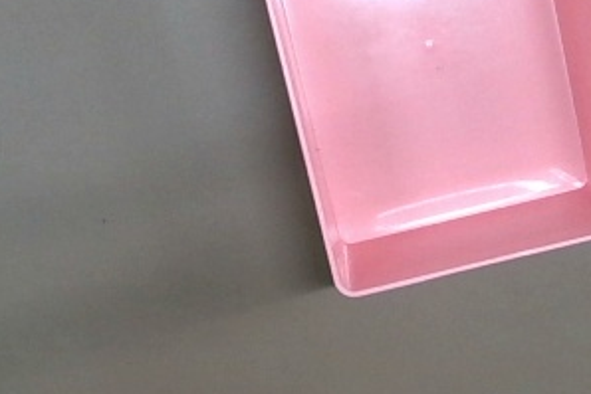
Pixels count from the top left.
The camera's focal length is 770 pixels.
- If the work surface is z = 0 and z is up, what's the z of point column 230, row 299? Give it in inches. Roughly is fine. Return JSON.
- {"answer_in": 0}
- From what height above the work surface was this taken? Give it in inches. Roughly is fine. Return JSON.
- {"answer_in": 25}
